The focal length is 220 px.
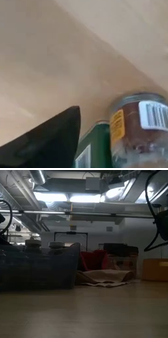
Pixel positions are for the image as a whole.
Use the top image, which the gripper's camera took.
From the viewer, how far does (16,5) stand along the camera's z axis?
0.316ft

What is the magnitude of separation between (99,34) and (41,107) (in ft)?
0.23

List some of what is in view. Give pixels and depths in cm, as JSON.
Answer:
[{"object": "dark green packet", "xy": [86, 162], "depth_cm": 15.1}]

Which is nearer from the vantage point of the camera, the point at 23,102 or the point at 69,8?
the point at 69,8

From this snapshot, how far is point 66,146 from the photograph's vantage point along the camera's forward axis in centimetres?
8.7

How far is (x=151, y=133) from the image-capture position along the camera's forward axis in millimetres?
112

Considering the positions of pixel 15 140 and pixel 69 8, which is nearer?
pixel 15 140

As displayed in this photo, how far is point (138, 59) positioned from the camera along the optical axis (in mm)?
112

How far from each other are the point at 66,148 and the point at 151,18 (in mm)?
67

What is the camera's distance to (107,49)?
109 millimetres

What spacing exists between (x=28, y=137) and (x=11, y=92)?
6.8cm

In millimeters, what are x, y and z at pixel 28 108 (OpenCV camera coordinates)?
(-35, 16, 149)

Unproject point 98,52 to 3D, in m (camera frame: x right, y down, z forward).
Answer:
(0.008, -0.016, 0.110)

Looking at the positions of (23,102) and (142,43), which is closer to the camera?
(142,43)

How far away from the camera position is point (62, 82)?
129mm

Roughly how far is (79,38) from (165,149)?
7.3 cm

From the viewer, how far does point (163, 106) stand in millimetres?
124

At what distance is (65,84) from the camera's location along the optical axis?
0.425 feet
